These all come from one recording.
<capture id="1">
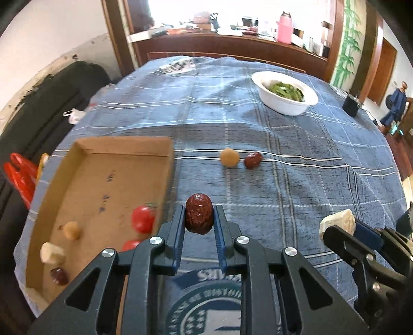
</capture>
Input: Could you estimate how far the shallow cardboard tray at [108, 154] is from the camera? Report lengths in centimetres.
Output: 25.0 cm
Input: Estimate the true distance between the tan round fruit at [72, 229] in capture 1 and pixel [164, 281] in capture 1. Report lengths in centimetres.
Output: 13.9 cm
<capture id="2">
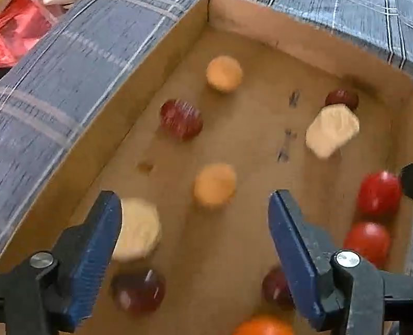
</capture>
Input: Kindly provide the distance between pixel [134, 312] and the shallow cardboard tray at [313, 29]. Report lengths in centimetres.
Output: 24.6 cm
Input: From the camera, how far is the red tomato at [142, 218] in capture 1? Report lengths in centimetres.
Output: 15.8 cm
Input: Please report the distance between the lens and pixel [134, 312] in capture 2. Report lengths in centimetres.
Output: 15.9 cm
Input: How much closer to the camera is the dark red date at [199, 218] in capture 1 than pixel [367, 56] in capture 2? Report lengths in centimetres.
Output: 12.4 cm
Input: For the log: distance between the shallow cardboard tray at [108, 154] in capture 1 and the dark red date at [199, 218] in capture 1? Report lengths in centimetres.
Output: 22.1 cm
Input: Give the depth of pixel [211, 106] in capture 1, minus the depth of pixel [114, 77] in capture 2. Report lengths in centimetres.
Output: 7.1 cm
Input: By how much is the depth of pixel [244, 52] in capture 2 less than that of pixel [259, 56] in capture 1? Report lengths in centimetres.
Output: 31.7 cm
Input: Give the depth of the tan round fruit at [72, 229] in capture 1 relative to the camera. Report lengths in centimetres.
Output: 15.2 cm
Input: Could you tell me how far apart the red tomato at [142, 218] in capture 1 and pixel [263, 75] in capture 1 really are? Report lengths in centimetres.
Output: 37.1 cm
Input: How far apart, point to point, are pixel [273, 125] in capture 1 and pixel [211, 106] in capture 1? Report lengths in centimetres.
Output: 12.8 cm
